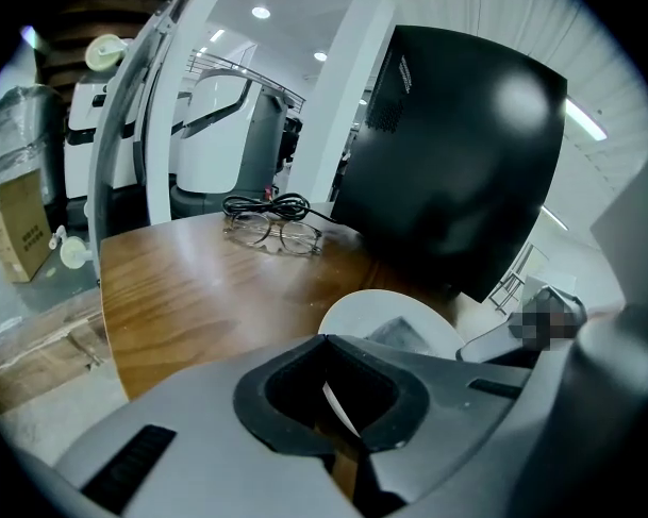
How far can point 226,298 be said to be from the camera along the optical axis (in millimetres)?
165

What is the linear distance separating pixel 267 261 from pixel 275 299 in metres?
0.076

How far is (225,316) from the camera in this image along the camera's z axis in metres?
0.149

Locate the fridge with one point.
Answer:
[463, 147]

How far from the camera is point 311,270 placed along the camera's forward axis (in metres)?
0.255

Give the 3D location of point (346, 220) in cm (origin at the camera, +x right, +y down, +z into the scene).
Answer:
(5.7, -9.8, 40.2)

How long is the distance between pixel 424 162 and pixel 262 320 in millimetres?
387

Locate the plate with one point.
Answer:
(383,304)

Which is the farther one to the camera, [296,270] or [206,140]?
[206,140]

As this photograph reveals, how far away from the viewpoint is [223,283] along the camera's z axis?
0.593 ft

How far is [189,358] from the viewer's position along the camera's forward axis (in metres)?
0.102

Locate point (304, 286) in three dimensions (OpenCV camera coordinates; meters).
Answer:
(-0.027, 0.039, 0.222)

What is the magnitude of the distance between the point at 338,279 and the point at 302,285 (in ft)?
0.213

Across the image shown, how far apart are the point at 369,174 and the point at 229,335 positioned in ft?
1.266

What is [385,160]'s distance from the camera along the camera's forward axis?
0.305 m

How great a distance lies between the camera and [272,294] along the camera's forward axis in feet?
0.636

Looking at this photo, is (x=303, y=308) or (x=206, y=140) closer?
(x=303, y=308)

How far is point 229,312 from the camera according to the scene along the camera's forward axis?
15.4cm
